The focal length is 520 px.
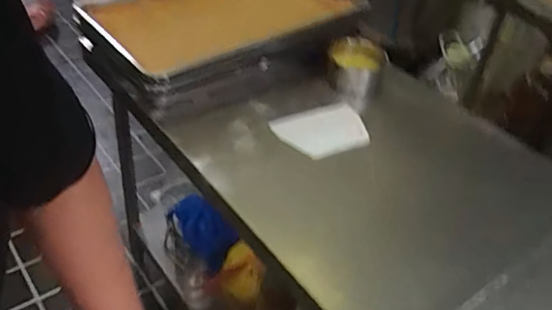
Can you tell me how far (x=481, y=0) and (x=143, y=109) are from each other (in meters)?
1.356

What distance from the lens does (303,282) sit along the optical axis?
0.742 meters

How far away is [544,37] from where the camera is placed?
1771 mm

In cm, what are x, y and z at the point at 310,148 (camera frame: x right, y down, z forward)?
(6.5, -1.2, 97.8)

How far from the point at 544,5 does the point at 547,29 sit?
172mm

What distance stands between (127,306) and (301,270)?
0.337 m

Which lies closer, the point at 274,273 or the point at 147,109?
the point at 274,273

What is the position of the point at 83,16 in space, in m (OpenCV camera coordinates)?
(-0.408, -0.294, 1.105)

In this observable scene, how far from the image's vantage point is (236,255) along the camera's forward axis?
119.3 cm

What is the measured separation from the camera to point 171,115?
99.3cm

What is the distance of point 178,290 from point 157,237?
0.163 metres

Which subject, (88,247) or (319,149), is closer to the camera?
(88,247)

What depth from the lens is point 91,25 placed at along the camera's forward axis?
1.095 meters

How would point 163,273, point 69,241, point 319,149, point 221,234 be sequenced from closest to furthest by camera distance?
point 69,241
point 319,149
point 221,234
point 163,273

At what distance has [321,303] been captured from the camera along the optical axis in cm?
72.2

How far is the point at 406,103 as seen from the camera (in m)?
1.098

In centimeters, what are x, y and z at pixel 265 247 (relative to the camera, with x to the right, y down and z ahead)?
(-1.6, 13.7, 77.5)

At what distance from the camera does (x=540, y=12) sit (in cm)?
162.7

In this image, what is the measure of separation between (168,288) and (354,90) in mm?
725

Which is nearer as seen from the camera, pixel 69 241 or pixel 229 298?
pixel 69 241

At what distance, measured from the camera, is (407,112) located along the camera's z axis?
1111mm

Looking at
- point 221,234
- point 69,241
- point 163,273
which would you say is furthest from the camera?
point 163,273

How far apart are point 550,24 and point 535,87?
36.3 cm
